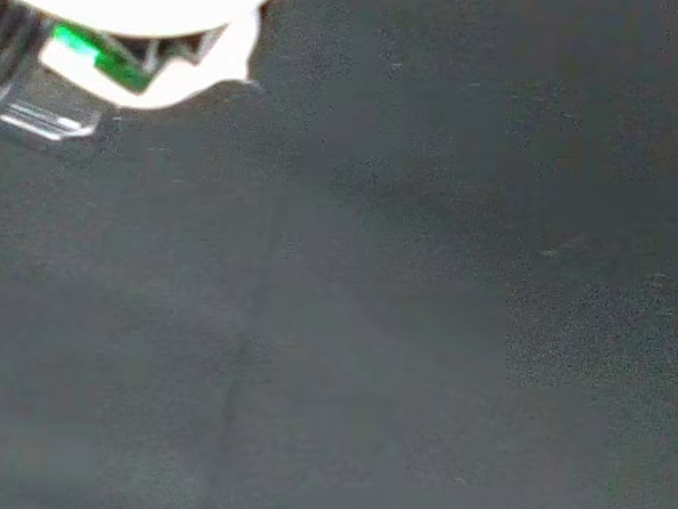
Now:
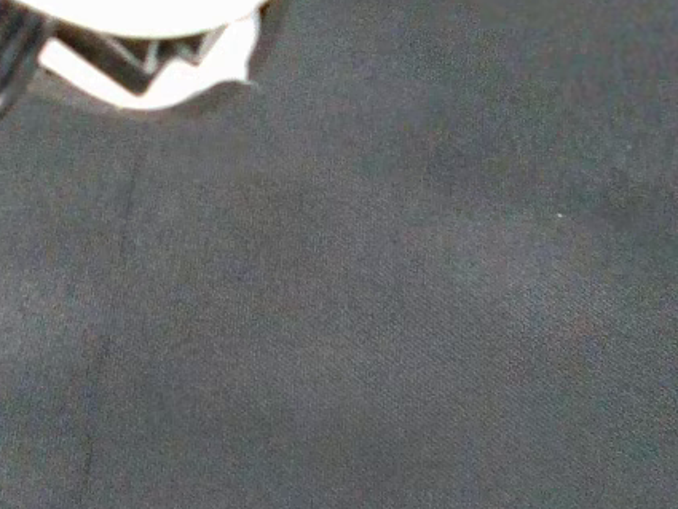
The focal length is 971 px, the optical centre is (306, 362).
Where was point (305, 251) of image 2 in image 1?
[323, 461]
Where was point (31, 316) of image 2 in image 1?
[165, 469]
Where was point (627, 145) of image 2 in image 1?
[503, 438]
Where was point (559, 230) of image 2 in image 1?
[460, 480]
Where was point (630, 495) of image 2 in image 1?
out of view
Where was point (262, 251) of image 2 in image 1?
[299, 456]
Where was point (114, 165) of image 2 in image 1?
[223, 383]
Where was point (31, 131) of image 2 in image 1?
[177, 350]
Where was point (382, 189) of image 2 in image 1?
[370, 433]
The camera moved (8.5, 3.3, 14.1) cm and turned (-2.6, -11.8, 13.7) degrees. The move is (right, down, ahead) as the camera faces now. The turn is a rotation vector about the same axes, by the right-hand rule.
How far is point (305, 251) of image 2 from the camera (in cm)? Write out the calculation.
Match in image 1: (323, 461)
Lens distortion: small
With the camera's turn undone = (323, 461) rotated by (2.6, 11.8, -13.7) degrees = (543, 388)
Disparity in x = 543 - 305 = 238 px
Pixels from centre = 543 - 306 = 237 px
Depth = (focal length · move right - pixels from centre · move ahead) / disparity = (971 · 8.5 - 237 · 14.1) / 238 = (8253.5 - 3341.7) / 238 = 4911.8 / 238 = 20.6 cm
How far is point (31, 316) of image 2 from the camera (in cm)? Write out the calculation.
Match in image 1: (165, 469)
Lens distortion: small
With the camera's turn undone = (165, 469) rotated by (2.6, 11.8, -13.7) degrees = (388, 431)
Disparity in x = 388 - 31 = 357 px
Pixels from centre = 388 - 306 = 82 px
Depth = (focal length · move right - pixels from centre · move ahead) / disparity = (971 · 8.5 - 82 · 14.1) / 357 = (8253.5 - 1156.2) / 357 = 7097.3 / 357 = 19.9 cm
